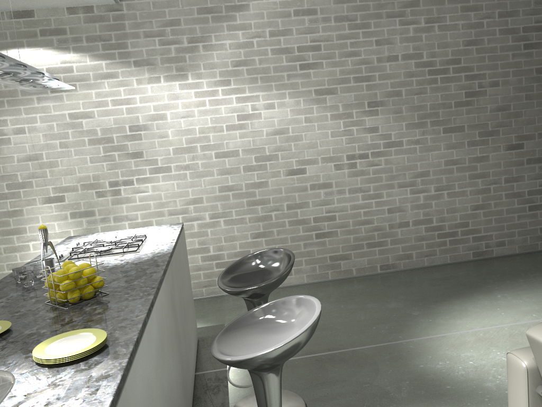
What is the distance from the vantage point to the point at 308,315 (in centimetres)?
184

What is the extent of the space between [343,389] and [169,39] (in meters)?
3.52

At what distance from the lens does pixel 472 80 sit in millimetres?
4978

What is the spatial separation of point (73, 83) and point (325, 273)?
3.18m

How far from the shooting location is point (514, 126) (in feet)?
16.7

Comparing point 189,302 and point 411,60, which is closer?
point 189,302

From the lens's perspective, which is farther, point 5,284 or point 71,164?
point 71,164

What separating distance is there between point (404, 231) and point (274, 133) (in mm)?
1768

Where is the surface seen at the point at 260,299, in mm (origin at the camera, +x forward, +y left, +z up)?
(2564, 56, -522)

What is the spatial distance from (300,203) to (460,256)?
1913mm

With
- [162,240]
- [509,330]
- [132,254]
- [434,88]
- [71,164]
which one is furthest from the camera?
[434,88]

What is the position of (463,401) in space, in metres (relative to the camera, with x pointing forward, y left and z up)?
(2.65, -1.09, -1.12)

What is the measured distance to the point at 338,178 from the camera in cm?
493

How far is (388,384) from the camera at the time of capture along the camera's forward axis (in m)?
2.91

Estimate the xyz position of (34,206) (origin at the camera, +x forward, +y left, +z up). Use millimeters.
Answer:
(4609, 2320, -34)

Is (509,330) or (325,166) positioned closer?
(509,330)

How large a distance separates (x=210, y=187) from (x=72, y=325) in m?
3.14

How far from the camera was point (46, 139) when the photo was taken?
14.9 ft

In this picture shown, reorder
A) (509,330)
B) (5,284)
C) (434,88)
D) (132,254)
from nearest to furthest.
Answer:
(5,284)
(132,254)
(509,330)
(434,88)

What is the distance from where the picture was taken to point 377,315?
399 centimetres

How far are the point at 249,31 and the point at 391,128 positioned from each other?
1.77 meters

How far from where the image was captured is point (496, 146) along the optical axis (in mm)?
5097

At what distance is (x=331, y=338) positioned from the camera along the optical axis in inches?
143
